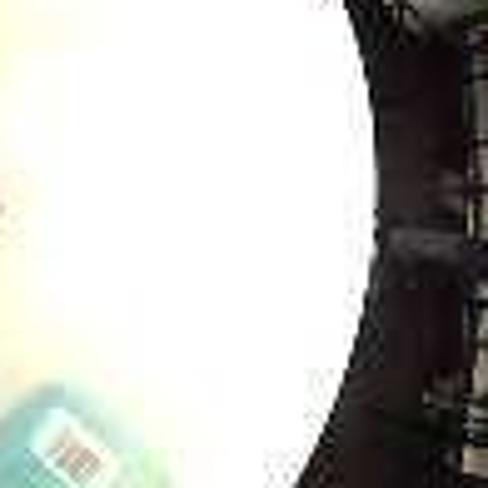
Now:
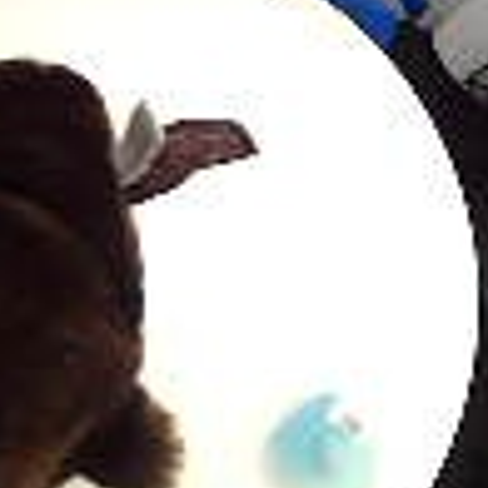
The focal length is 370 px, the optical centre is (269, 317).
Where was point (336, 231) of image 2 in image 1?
[124, 89]
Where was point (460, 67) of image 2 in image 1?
out of view
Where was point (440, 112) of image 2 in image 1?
[363, 21]
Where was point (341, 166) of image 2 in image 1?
out of view
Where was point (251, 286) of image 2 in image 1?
out of view
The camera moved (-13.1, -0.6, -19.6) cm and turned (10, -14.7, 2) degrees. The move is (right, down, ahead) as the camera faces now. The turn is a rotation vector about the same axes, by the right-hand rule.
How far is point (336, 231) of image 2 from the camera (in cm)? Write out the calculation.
Match in image 1: (124, 89)
Lens distortion: too large to triangulate
Depth ≈ 47.3 cm
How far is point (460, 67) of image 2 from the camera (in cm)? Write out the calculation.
Match in image 1: out of view, so can't triangulate
Depth ≈ 160.4 cm
